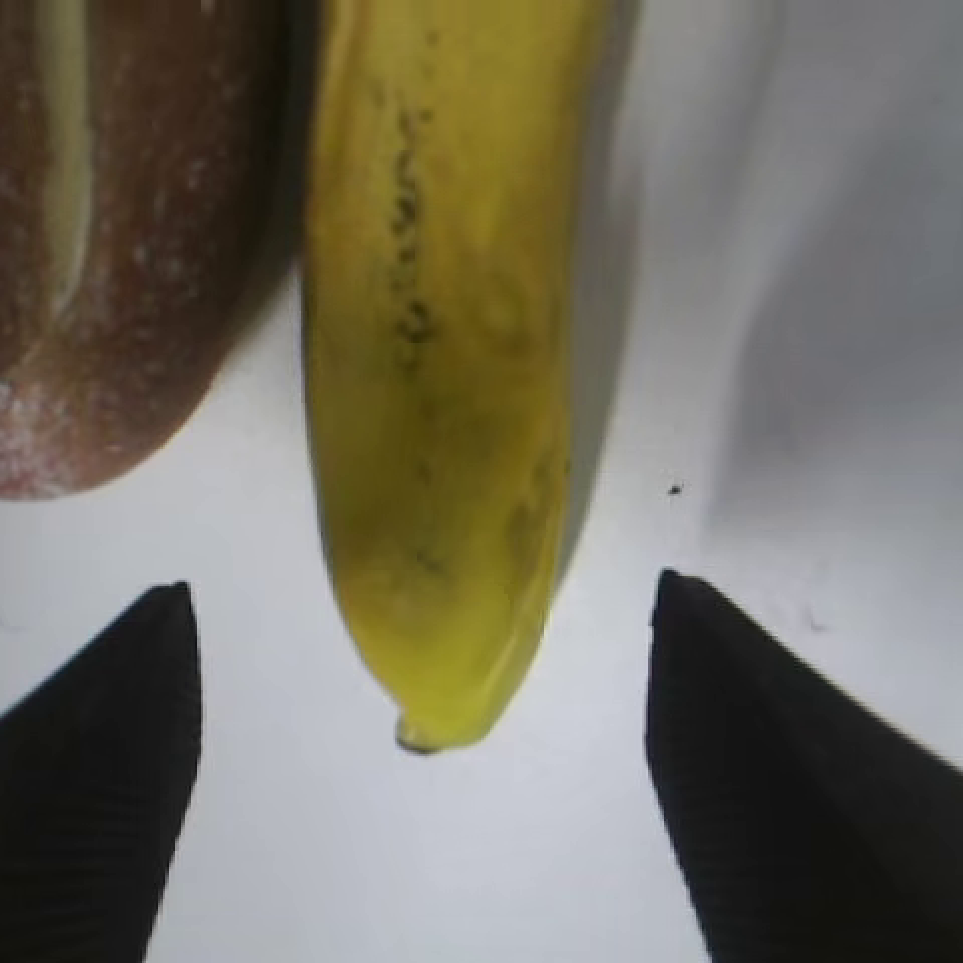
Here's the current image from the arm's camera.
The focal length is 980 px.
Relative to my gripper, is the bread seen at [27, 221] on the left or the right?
left
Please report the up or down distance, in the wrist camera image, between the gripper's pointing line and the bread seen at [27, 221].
5.1 centimeters up
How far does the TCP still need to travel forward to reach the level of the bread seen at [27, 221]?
0.7 centimeters
